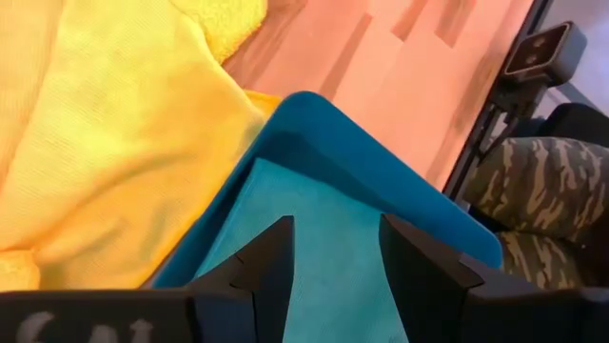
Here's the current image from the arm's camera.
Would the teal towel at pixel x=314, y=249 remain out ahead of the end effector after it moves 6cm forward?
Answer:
Yes
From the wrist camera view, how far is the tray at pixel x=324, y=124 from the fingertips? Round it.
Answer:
11cm
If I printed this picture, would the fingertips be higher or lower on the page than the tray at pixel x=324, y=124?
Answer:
Lower
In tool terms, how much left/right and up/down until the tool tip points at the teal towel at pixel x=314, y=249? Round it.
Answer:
Left: 1cm, down: 8cm
